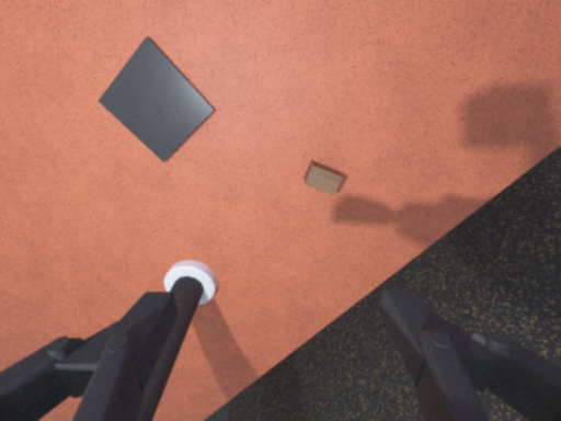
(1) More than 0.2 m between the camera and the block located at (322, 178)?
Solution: Yes.
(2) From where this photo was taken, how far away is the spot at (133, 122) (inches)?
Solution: About 13.5 in.
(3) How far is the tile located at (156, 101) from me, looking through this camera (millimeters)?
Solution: About 330 mm.
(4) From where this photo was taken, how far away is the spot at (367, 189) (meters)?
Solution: About 0.384 m.
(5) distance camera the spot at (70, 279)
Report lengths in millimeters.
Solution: About 478 mm.
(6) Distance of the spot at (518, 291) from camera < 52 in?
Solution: Yes.
